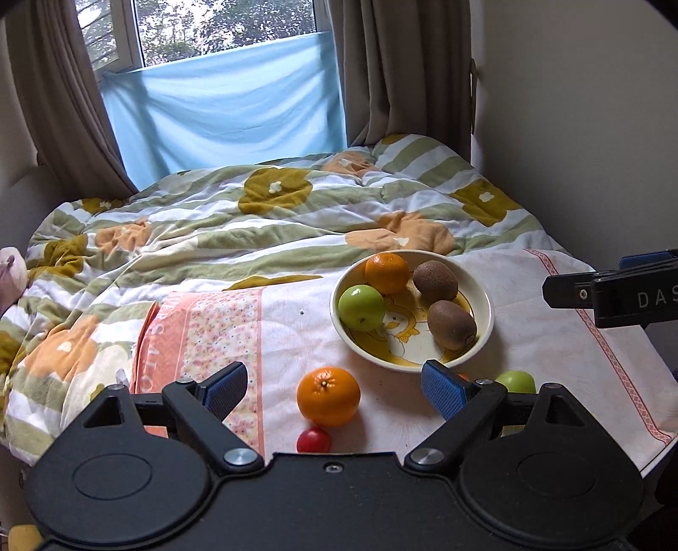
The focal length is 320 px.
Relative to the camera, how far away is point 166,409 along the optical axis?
87 millimetres

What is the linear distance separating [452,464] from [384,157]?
1.296 m

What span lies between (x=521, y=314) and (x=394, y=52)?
3.766 feet

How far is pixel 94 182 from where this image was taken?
117.2 centimetres

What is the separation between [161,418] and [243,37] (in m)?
1.616

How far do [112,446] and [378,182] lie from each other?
105.2cm

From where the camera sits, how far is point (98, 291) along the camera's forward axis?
793 mm

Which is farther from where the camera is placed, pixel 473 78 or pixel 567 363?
pixel 473 78

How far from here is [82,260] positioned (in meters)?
0.824

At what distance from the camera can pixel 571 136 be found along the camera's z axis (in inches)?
28.73

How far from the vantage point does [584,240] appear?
0.805 metres

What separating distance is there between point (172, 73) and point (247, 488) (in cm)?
167.8

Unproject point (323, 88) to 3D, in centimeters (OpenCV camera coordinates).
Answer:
(-5.4, -99.4, 129.9)

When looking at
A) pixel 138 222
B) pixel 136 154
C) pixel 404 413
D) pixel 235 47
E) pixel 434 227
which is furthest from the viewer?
pixel 136 154

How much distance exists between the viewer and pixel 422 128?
1.242 metres

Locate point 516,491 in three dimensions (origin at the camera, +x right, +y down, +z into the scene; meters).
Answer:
(0.035, 0.038, 0.045)

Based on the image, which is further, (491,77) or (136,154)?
(136,154)

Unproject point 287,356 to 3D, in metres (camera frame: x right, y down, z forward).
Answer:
(-0.056, 0.075, 0.373)

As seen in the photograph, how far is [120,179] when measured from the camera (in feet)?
4.051

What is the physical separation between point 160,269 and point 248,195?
1.293ft

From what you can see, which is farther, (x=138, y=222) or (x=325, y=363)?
(x=138, y=222)

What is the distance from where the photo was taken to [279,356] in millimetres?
374

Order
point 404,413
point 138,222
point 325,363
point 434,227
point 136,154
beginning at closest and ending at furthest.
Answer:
point 404,413 → point 325,363 → point 434,227 → point 138,222 → point 136,154
